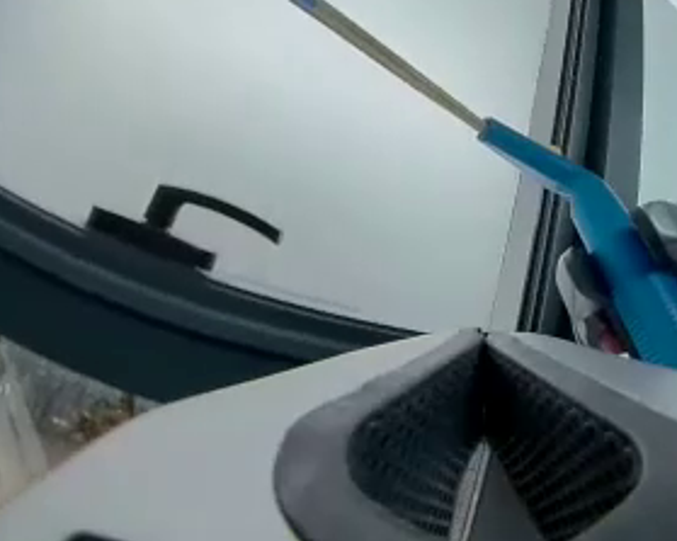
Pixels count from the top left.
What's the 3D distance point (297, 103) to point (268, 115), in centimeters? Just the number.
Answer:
3.5
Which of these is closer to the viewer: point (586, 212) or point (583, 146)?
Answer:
point (586, 212)
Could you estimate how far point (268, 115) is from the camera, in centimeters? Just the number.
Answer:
38.7
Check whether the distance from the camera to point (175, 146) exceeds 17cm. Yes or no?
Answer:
yes
